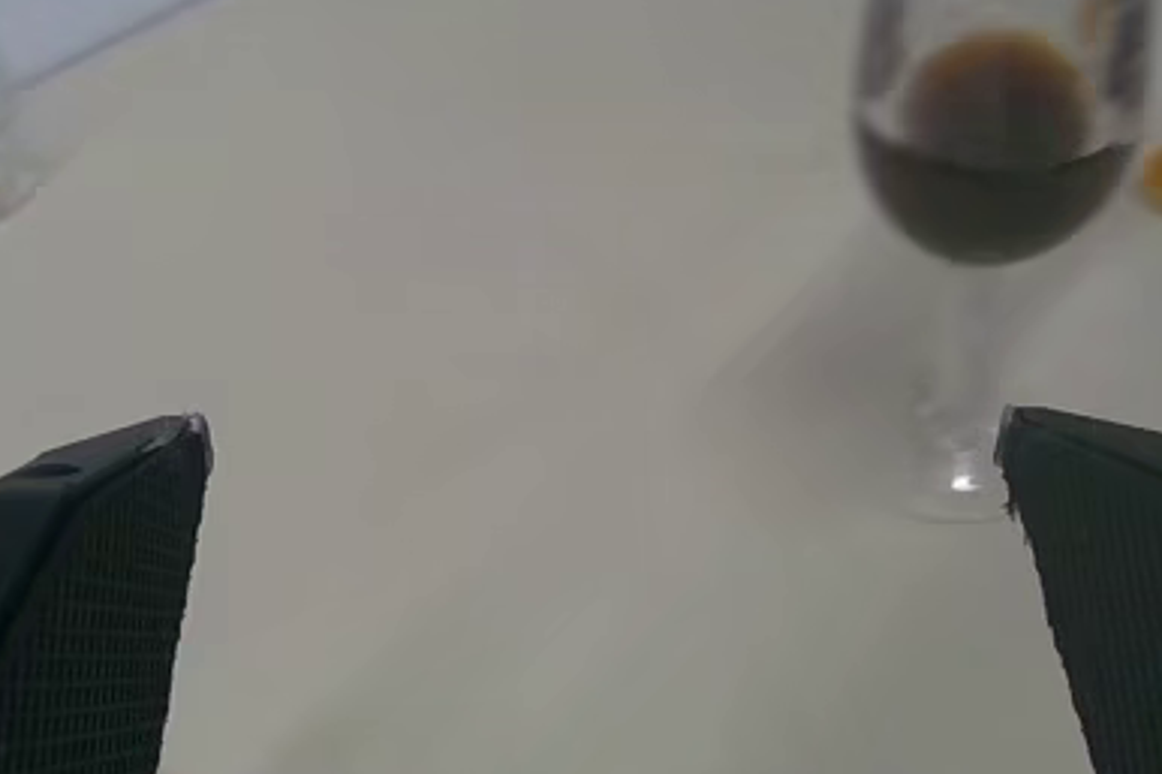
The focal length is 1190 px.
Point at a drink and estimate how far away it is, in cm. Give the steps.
Position in the image: (988, 173)
Endpoints: (891, 218), (1089, 86)
Span in the image = sqrt((1089 - 891)^2 + (218 - 86)^2) = 238 px
True span ≈ 5.5 cm
Distance = focal length * true span / span in the image = 1190 * 5.5 / 238 = 27.5 cm
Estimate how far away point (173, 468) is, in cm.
9.7
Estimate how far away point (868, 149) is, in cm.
29.7
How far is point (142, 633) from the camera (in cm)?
8.6
